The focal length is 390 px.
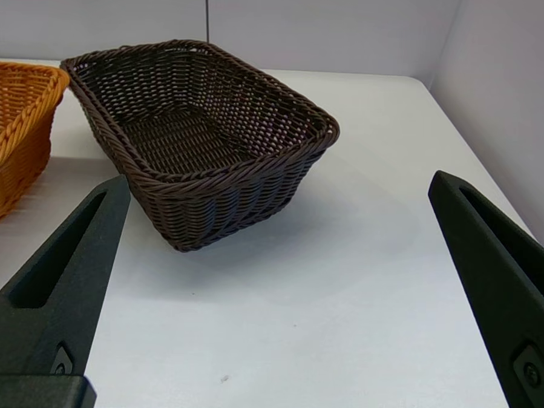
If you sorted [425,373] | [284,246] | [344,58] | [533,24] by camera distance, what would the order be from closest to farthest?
[425,373] → [284,246] → [533,24] → [344,58]

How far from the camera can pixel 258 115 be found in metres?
0.457

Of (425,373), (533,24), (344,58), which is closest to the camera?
(425,373)

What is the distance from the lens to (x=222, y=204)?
0.337 metres

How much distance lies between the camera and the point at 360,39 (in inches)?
27.22

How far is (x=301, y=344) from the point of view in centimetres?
31.2

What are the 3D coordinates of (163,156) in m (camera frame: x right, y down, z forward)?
(-0.134, -0.058, 0.471)

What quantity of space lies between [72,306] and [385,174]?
469mm

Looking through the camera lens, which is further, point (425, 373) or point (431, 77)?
point (431, 77)

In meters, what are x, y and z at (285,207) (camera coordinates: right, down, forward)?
(0.014, 0.004, 0.440)

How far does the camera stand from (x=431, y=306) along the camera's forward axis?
35.2 centimetres

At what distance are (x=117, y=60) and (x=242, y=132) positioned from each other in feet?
0.596

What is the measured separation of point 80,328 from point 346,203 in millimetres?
394

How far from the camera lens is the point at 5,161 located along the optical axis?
12.13 inches

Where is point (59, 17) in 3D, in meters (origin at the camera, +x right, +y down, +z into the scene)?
(-0.367, -0.321, 0.642)

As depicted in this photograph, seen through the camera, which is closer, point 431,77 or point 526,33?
point 526,33

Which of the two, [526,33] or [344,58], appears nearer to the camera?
[526,33]

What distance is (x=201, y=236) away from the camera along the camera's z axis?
364 mm

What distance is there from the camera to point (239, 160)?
471 millimetres

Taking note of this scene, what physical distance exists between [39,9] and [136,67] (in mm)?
303

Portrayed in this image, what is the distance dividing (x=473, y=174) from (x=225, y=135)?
0.322 m

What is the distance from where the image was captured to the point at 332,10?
0.657m
